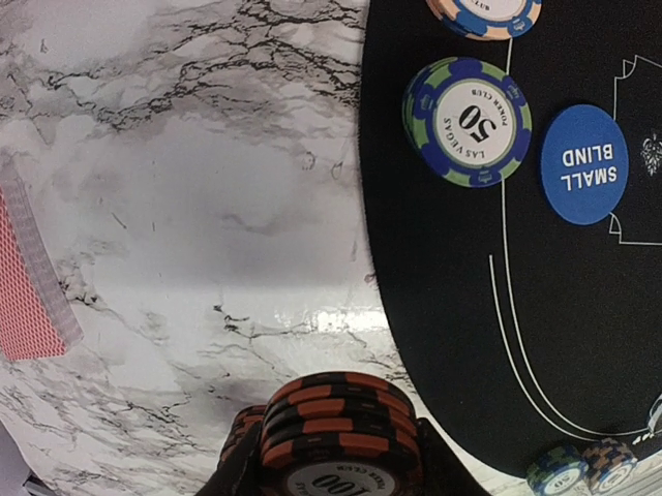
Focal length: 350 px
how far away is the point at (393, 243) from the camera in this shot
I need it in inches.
4.9 inches from the camera.
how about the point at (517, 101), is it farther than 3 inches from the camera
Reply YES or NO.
YES
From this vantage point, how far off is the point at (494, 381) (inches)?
Estimated at 5.8 inches.
